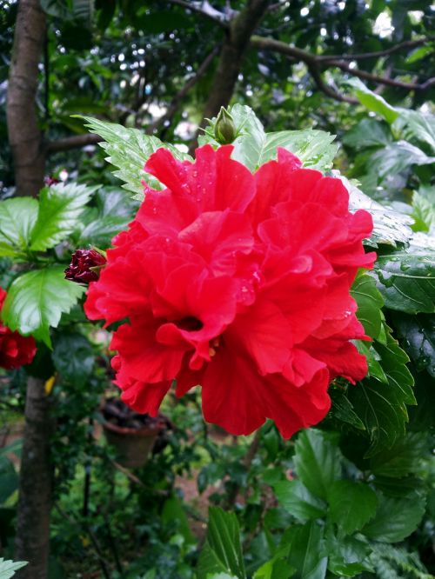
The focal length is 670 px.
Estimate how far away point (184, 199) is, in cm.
26.8
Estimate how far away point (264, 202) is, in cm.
26.8
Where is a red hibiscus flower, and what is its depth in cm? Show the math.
Location: (237, 291)
Edges: (221, 424), (231, 148)
Size in the image = √((231 − 221)² + (424 − 148)²) = 276 px
True size ≈ 10.6 cm
Depth = focal length × true size ÷ size in the image = 670 × 10.6 ÷ 276 = 25.7 cm
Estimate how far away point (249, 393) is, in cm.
26.1
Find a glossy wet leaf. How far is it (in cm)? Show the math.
Location: (130, 153)
Edges: (83, 116), (162, 186)
Size in the image = √((162 − 83)² + (186 − 116)²) = 106 px
True size ≈ 4.8 cm
Depth = focal length × true size ÷ size in the image = 670 × 4.8 ÷ 106 = 30.3 cm
